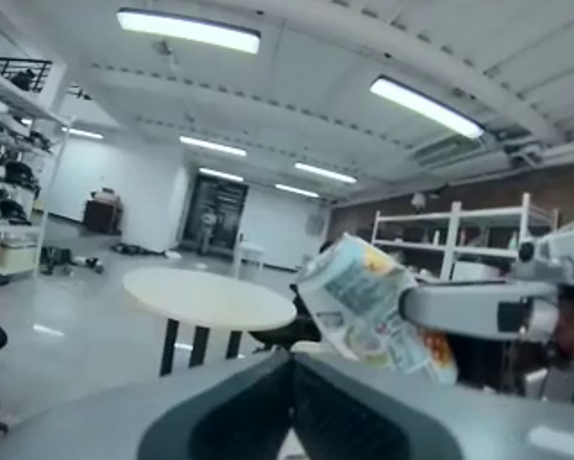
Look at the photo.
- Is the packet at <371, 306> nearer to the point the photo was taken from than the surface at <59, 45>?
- yes
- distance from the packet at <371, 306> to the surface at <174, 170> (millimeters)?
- The distance of the packet at <371, 306> from the surface at <174, 170> is about 4919 mm.
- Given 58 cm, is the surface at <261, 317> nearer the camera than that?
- no
